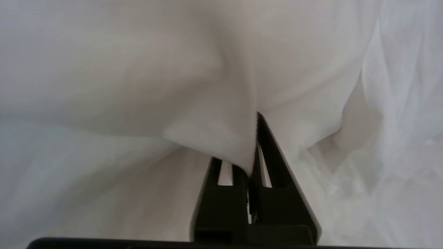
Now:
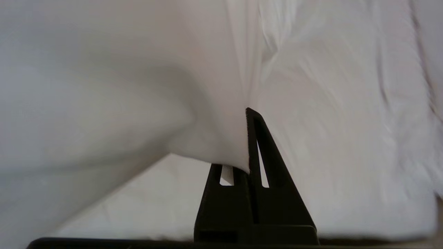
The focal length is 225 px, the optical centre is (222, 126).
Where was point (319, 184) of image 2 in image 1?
out of view
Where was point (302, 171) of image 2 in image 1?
out of view
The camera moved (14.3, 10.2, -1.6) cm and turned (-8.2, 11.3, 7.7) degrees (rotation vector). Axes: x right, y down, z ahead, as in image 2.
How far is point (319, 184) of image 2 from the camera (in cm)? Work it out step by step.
Same point in image 1: out of view, so can't triangulate
Depth by eye ≈ 47.5 cm
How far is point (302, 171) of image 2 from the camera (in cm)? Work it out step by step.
Same point in image 1: out of view, so can't triangulate
Depth by eye ≈ 45.4 cm
